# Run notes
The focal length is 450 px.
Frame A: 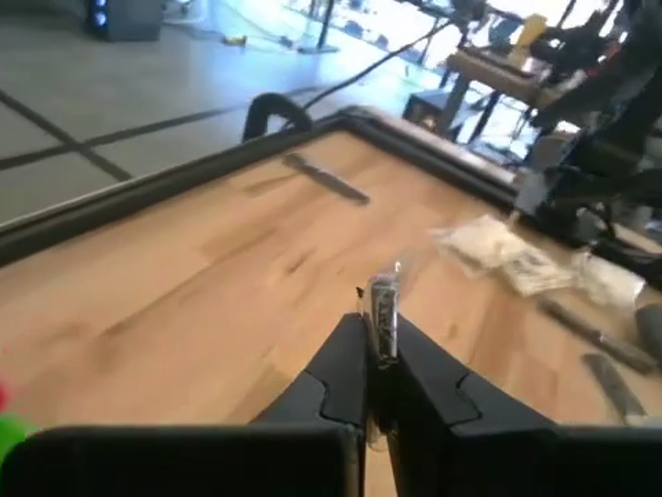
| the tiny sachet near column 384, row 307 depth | 95 millimeters |
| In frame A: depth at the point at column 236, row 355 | 322 millimeters |
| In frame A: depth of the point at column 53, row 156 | 1931 millimeters |
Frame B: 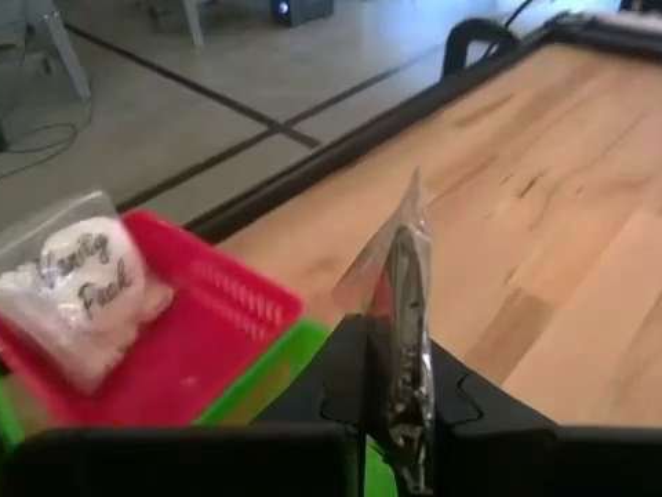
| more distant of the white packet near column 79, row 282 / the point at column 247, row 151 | the point at column 247, row 151 |
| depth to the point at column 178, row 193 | 1912 millimeters |
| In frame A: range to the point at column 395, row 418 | 85 millimeters |
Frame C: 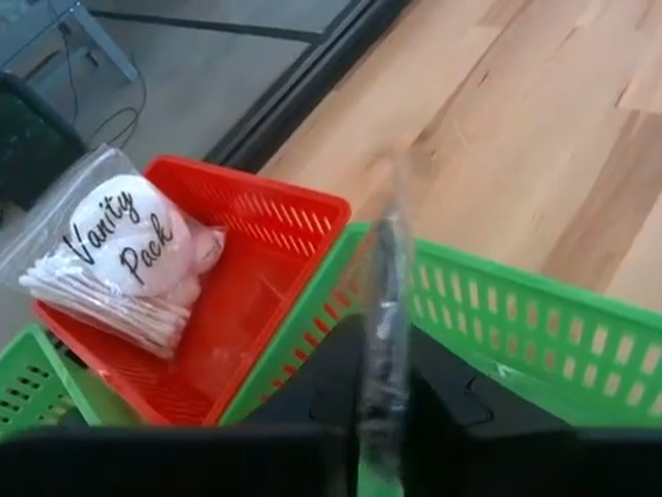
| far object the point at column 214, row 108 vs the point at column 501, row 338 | the point at column 214, row 108 |
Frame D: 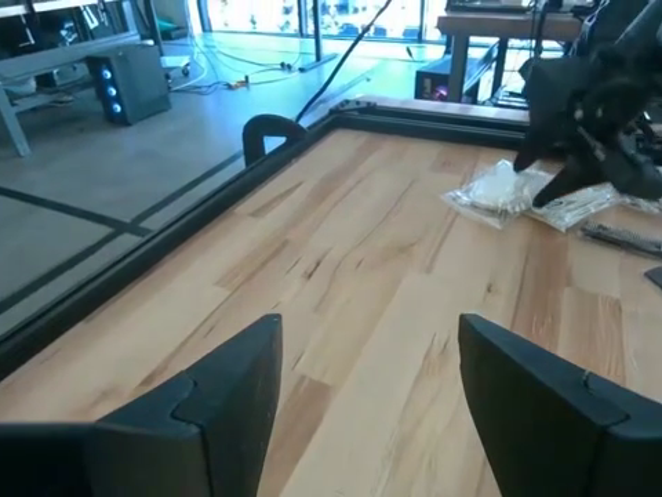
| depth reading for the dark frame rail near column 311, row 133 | 671 millimeters |
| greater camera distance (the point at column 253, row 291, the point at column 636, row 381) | the point at column 253, row 291 |
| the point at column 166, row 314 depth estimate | 377 millimeters |
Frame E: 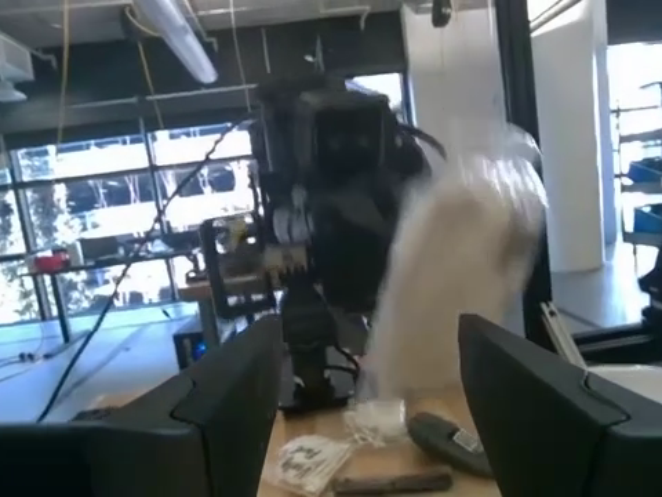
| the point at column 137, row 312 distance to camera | 4291 millimeters |
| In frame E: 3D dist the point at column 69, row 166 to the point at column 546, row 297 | 4532 millimeters |
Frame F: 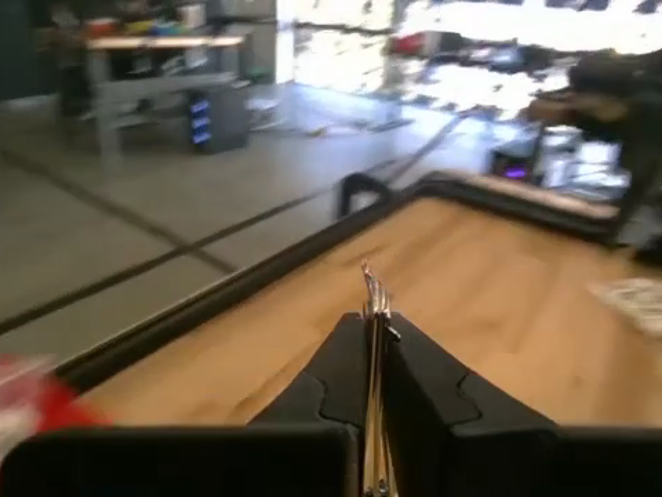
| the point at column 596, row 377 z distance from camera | 388 millimeters |
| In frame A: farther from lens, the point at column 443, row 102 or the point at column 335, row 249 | the point at column 443, row 102 |
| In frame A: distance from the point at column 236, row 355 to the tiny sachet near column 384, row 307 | 249 millimeters |
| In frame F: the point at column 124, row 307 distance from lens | 1827 millimeters |
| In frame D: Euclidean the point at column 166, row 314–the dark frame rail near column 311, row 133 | 387 millimeters |
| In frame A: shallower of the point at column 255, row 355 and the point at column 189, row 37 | the point at column 255, row 355 |
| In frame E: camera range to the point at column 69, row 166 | 4166 millimeters |
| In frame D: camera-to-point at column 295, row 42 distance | 4863 millimeters |
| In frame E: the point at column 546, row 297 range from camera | 669 millimeters |
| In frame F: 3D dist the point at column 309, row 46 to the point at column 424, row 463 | 5130 millimeters |
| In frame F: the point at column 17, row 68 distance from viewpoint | 3944 millimeters |
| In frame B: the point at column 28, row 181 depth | 2061 millimeters |
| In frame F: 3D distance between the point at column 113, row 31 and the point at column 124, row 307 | 2306 millimeters |
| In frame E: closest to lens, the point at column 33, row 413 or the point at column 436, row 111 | the point at column 33, row 413 |
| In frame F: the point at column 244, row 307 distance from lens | 449 millimeters |
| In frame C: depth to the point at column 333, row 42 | 347 millimeters |
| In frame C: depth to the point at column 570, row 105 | 246 millimeters |
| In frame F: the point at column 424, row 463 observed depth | 68 millimeters |
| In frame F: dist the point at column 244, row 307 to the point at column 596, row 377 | 332 millimeters |
